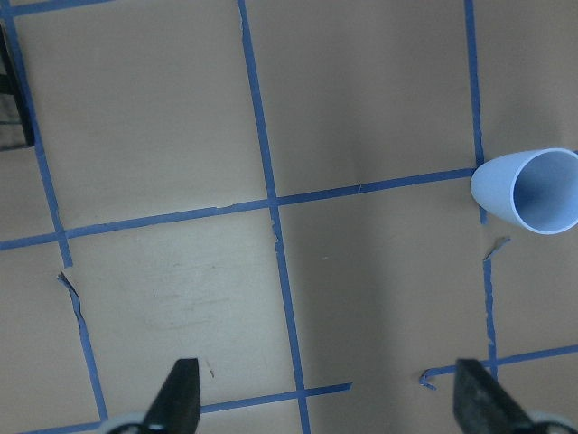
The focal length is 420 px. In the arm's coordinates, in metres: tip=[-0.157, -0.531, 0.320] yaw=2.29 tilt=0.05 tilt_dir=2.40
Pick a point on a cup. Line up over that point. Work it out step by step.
Cup: pixel (496, 189)
Where the gripper would land: (290, 238)
Gap right in the picture: about 0.198 m
Gap up in the picture: about 0.054 m
Picture right, in the arm's axes = (cos(yaw), sin(yaw)) = (cos(2.29), sin(2.29)) = (-0.659, 0.752)
Picture up, in the arm's axes = (-sin(yaw), cos(yaw)) = (-0.752, -0.659)
Move = gap right * picture right + gap up * picture up = 0.198 * (-0.659, 0.752) + 0.054 * (-0.752, -0.659) = (-0.171, 0.113) m
Target = tip + move = (-0.157, -0.531) + (-0.171, 0.113) = (-0.328, -0.418) m
Distance to move = sqrt((-0.171)^2 + 0.113^2) = 0.205 m
Already lined up (within 0.02 m)? 0.205 >= 0.02, so no
